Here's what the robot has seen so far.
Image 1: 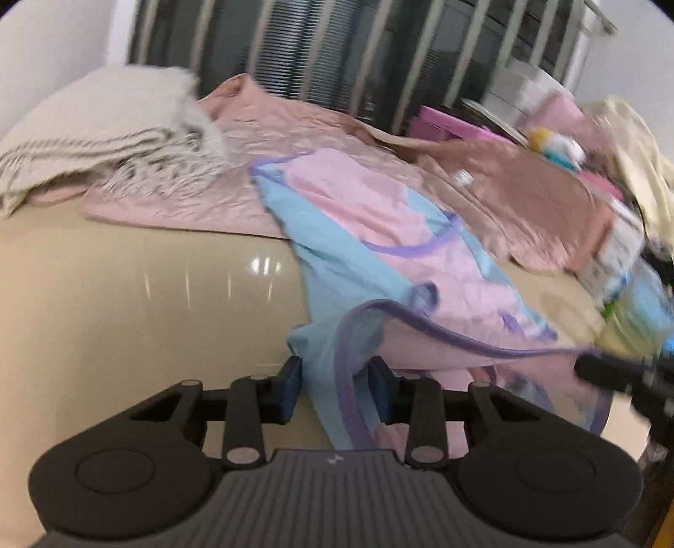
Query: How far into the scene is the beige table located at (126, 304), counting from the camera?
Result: 0.172 meters
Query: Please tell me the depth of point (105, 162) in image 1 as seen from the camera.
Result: 0.244 meters
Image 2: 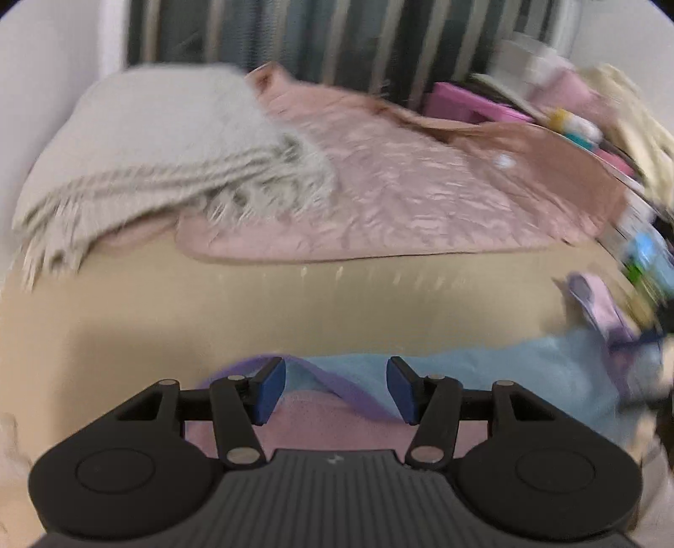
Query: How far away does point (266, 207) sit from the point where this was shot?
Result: 0.275 meters
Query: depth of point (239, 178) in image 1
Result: 0.339 meters
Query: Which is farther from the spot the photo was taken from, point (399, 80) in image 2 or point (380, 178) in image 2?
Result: Point (399, 80) in image 2
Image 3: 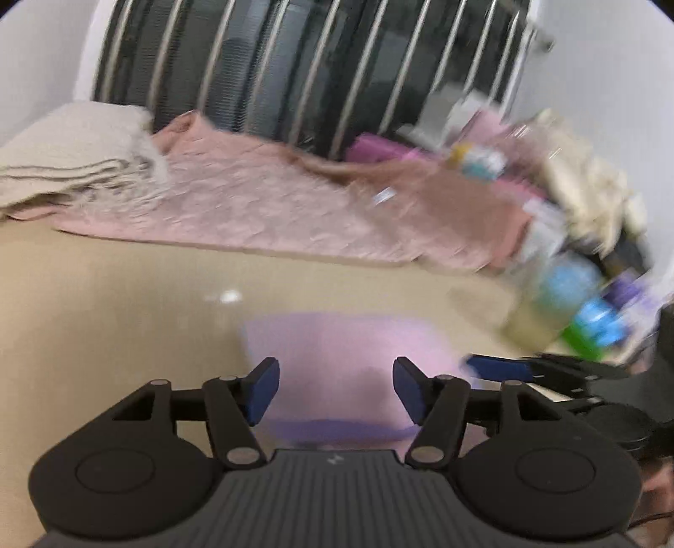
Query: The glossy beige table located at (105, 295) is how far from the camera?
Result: 0.209 meters
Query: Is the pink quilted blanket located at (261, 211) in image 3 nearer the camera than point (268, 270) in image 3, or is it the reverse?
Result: Point (268, 270) in image 3
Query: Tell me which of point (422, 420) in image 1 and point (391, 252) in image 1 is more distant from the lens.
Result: Point (391, 252) in image 1
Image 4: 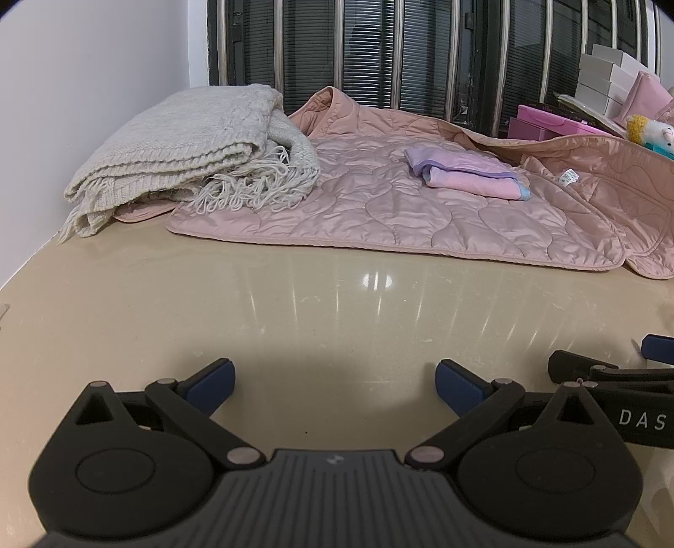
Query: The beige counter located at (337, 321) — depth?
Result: 0.188 meters
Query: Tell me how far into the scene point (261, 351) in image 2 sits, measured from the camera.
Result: 0.195 meters
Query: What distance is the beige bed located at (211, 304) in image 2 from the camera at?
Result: 0.215 meters
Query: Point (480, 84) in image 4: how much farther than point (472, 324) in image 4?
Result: 0.451 meters
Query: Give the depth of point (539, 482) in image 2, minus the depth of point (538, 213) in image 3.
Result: -0.419 meters
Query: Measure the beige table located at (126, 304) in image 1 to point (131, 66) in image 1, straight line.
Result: 0.431 meters
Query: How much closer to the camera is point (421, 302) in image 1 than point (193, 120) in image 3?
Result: 0.386 meters
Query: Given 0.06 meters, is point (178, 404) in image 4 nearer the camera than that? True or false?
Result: False
